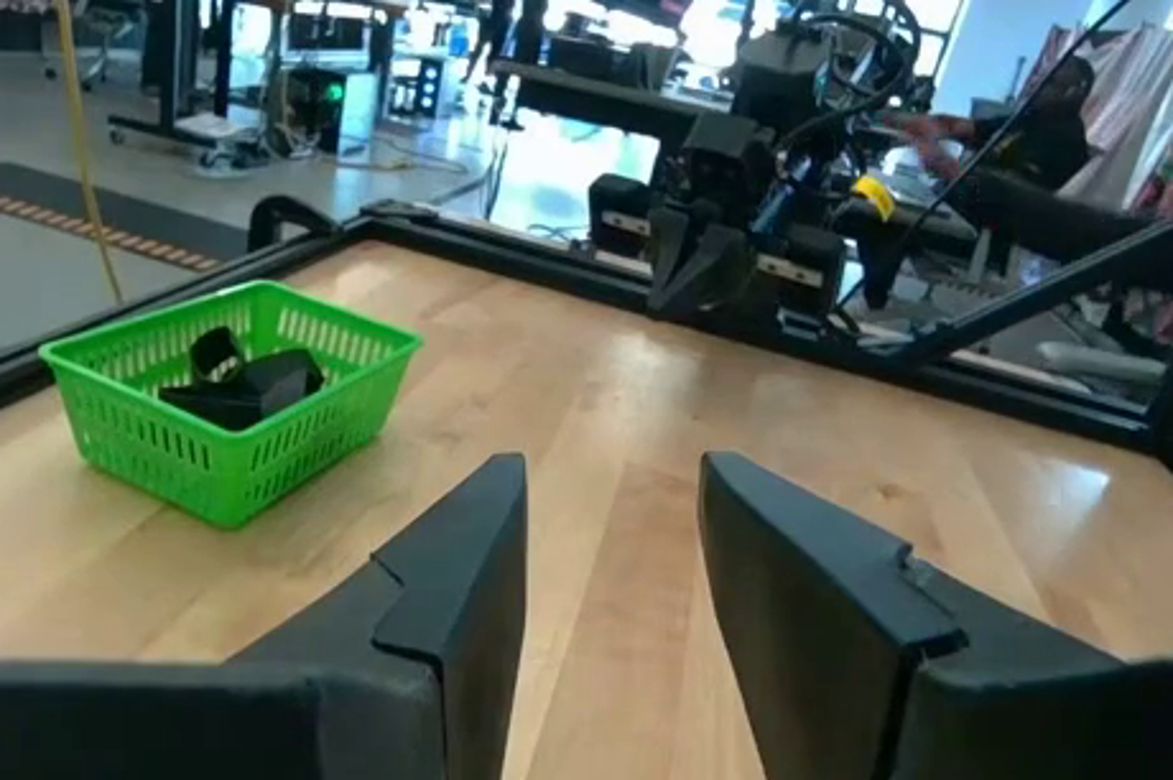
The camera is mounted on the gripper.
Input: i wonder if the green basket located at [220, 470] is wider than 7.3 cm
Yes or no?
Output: yes
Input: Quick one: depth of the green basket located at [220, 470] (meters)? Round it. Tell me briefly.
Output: The green basket located at [220, 470] appears at a camera distance of 0.36 m.
